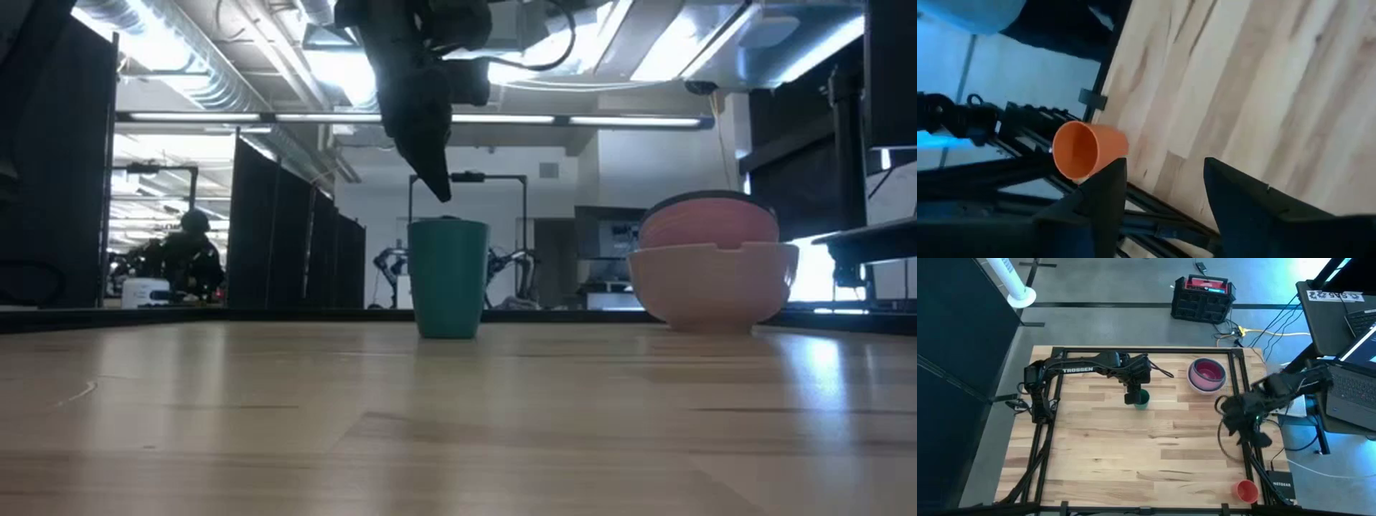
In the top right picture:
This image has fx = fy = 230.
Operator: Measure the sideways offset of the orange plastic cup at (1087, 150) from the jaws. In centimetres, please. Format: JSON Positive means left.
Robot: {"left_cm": 10.9}
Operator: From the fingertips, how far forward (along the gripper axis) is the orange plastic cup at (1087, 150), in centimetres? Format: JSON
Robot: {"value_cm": 26.1}
